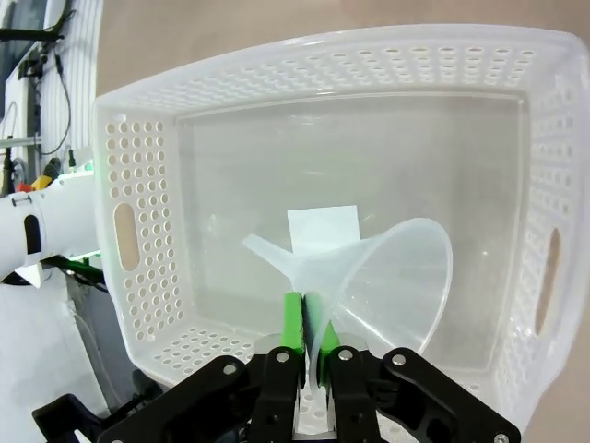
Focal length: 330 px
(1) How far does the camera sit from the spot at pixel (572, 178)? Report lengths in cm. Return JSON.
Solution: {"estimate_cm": 10.6}
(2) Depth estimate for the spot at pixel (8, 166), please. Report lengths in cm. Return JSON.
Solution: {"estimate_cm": 62.4}
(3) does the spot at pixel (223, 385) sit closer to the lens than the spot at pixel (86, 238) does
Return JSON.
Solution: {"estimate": true}
